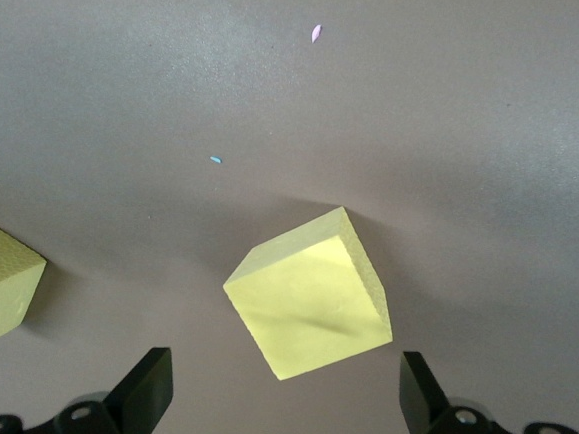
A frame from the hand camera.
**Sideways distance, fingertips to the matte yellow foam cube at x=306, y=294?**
Right: 0.8 cm.

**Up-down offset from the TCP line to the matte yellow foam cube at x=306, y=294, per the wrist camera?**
Up: 2.6 cm.

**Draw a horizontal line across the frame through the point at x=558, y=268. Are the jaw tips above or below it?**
Below.

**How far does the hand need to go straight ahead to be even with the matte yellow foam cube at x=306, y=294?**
2.4 cm.

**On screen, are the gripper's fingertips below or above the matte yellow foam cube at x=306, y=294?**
Below.

